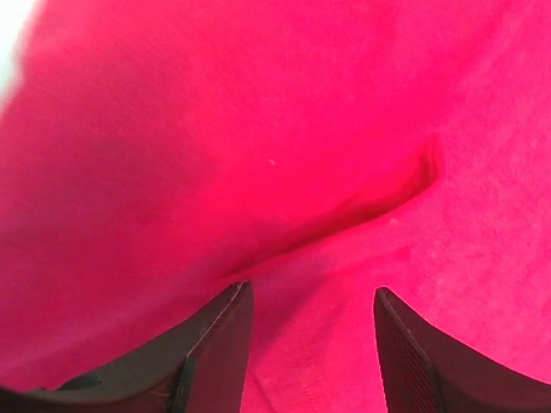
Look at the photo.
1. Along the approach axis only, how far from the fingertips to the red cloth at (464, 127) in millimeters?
59
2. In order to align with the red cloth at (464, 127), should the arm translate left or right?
right
